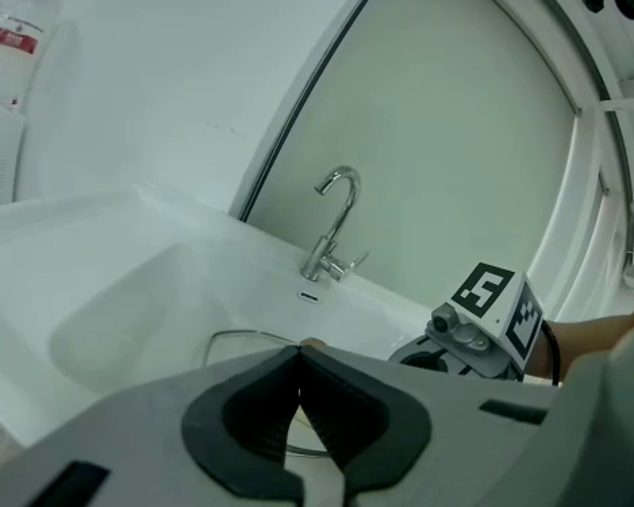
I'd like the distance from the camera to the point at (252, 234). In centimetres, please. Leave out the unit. 48.6
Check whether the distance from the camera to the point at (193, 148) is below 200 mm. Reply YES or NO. NO
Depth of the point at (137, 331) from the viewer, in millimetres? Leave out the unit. 217
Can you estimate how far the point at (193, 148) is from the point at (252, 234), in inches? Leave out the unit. 10.6
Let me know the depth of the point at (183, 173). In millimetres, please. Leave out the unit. 430
